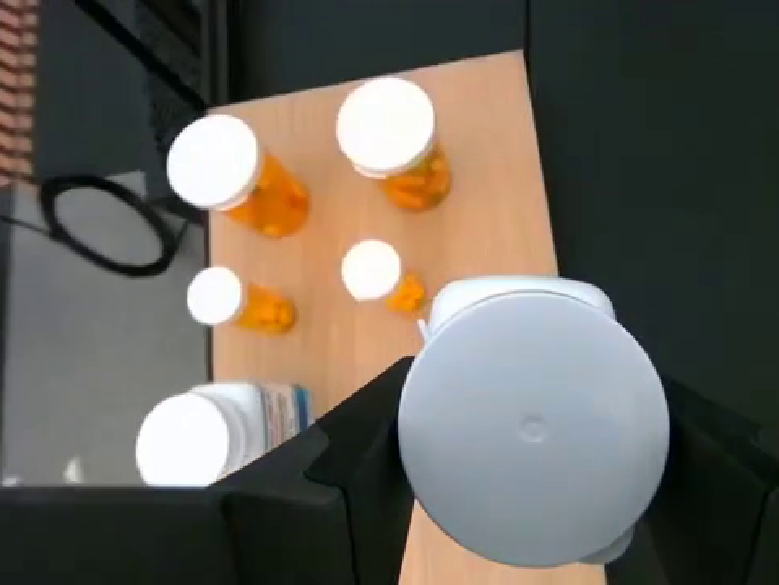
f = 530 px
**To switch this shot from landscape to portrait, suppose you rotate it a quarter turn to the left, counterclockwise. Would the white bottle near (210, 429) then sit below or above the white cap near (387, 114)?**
below

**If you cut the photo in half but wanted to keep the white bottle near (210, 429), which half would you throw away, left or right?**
right

